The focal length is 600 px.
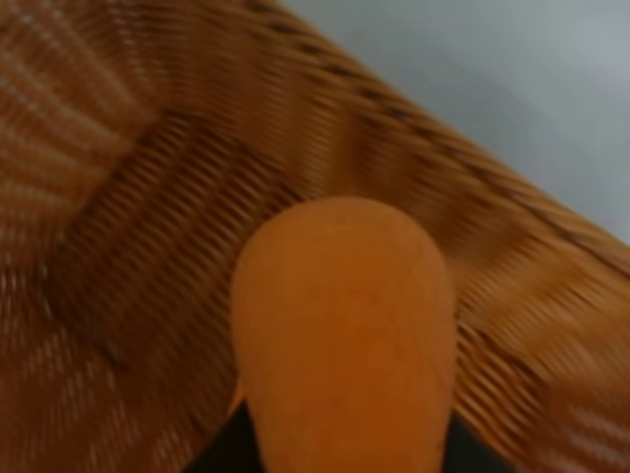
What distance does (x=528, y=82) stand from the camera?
29.9cm

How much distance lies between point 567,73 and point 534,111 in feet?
0.084

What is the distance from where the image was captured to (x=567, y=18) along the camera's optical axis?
30.1 cm

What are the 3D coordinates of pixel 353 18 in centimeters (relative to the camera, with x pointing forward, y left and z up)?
(30.2, -1.8, 10.9)

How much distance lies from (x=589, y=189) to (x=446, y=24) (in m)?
0.107

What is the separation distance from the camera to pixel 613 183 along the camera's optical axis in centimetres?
29.5

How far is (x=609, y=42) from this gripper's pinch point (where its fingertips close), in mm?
262

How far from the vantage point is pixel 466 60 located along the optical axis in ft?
0.984

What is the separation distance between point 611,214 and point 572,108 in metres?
0.055

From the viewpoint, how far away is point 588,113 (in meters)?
0.298

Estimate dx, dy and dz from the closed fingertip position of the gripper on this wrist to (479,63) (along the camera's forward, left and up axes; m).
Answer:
(0.180, -0.078, 0.116)

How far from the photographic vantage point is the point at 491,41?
300 millimetres

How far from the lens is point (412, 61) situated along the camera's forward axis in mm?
300

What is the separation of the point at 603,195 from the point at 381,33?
0.442ft

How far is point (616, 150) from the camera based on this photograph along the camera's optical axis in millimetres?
296

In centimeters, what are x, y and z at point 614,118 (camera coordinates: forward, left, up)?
(29.7, -14.6, 5.8)

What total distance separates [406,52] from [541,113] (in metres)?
0.073

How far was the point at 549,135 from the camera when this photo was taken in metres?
0.297

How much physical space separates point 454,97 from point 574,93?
0.193 feet

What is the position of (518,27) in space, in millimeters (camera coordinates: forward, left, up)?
(301, -100, 104)
